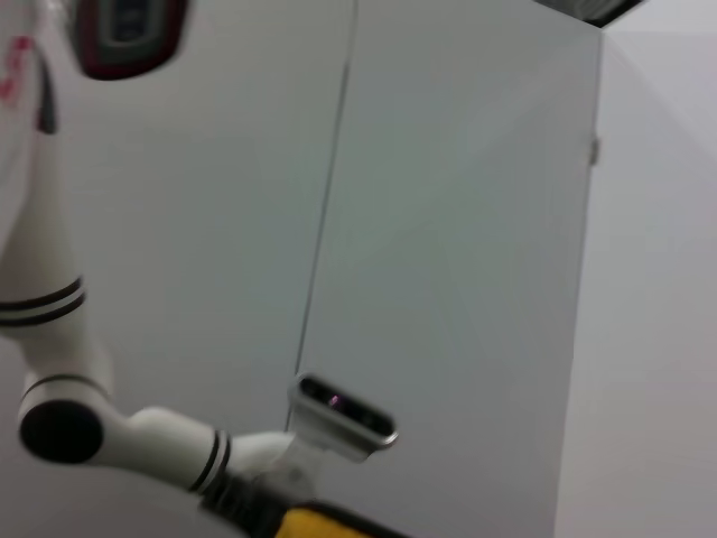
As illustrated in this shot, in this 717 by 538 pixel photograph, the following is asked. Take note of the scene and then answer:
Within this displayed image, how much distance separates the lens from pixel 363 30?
0.908 metres

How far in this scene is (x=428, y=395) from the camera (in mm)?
873

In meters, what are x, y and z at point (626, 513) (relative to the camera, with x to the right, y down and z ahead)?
(0.308, 0.288, 0.811)

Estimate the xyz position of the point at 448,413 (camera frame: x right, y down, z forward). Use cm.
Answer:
(10.7, 18.4, 88.0)

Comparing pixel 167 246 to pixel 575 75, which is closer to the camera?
pixel 167 246

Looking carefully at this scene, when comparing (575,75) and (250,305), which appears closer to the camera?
(250,305)

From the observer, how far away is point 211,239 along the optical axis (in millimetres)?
800

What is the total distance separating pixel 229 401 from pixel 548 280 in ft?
1.543

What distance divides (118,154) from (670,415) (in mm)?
696

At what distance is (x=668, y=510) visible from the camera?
0.758 m

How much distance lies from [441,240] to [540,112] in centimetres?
25.9

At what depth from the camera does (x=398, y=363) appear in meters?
0.863

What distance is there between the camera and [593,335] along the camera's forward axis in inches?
36.59

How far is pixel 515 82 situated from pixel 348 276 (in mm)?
390

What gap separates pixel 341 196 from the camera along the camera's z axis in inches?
34.00

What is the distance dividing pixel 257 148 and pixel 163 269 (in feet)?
0.612

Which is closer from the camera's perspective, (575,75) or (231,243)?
(231,243)

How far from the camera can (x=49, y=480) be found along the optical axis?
71.6cm

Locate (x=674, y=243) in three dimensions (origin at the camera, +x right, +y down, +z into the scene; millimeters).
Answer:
(376, -33, 834)

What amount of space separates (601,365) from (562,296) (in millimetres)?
113

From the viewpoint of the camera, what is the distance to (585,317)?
95.2cm
